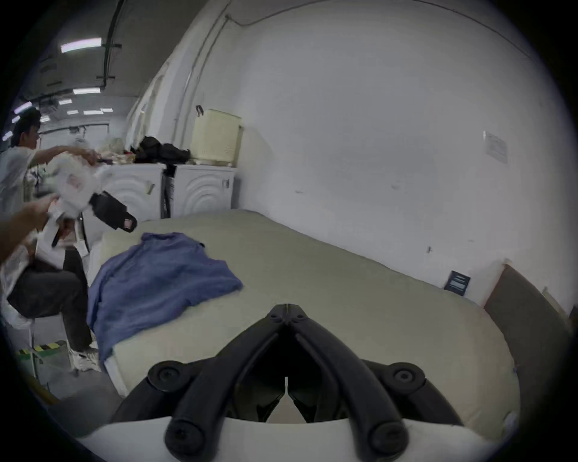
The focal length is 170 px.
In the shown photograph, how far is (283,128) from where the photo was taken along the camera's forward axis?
4.010 feet

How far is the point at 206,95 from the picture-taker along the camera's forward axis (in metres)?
1.653

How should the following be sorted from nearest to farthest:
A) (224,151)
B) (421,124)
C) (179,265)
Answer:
(179,265) < (421,124) < (224,151)

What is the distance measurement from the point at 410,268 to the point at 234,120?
5.925 feet

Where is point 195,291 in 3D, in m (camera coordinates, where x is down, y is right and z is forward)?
(0.174, -0.270, 0.426)

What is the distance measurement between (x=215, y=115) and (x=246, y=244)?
1149 mm

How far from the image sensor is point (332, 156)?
3.483 feet

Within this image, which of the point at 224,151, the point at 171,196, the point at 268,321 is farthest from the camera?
the point at 224,151

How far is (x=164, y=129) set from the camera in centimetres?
132.7

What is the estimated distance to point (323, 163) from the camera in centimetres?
110.7

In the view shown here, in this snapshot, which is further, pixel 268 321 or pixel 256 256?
pixel 256 256

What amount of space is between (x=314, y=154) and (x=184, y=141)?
1549mm

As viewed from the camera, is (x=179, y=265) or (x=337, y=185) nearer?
(x=179, y=265)

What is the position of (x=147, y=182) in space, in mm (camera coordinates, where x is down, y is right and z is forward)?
(-305, -886, 800)

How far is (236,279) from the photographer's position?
20.84 inches

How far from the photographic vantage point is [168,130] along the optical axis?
1.373 meters

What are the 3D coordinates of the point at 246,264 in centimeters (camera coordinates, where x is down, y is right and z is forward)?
(13.0, -16.7, 65.1)

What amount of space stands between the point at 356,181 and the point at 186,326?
3.632 feet

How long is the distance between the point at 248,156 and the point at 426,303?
1698mm

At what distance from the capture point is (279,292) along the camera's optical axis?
539 millimetres

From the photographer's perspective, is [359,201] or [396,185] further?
[359,201]

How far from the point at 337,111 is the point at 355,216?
74.4cm

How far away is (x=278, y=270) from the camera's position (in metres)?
0.667
